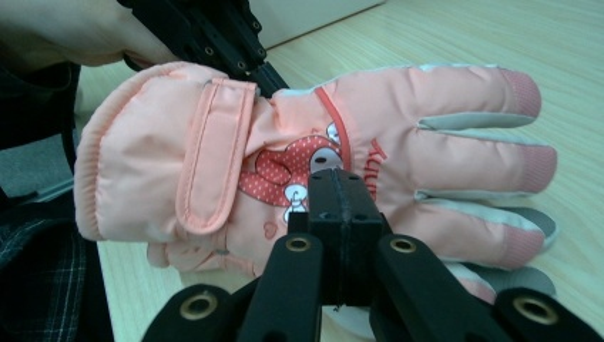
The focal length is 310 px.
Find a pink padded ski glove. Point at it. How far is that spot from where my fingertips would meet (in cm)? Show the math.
Where the fingertips would meet: at (325, 194), depth: about 11.2 cm
Pink padded ski glove: at (200, 153), depth: about 13.7 cm
Ahead = object depth - fingertip depth = 13.7 - 11.2 = 2.5 cm
Right of the fingertips: about -5.4 cm
Down from the fingertips: about -1.7 cm
Total distance = sqrt(ahead^2 + right^2 + down^2) = sqrt(2.5^2 + (-5.4)^2 + (-1.7)^2) = 6.2 cm
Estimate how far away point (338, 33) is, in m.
0.356
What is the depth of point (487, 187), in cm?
11.8
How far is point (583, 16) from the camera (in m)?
0.318
